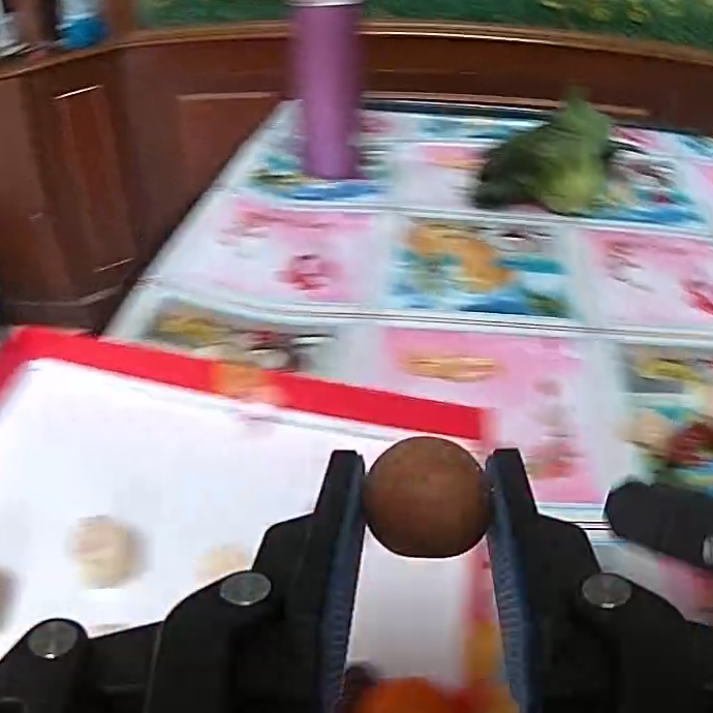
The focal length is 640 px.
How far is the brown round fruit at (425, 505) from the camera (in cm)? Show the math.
Actual size ≈ 2.2 cm
Opposite edges: (425, 437), (425, 557)
Size in pixels = 557 − 437 = 120 px
Distance = focal length × actual size / size in pixels = 640 × 2.2 / 120 = 11.7 cm
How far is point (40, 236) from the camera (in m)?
1.35
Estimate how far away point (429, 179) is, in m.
0.56
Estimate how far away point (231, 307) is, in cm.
39.4
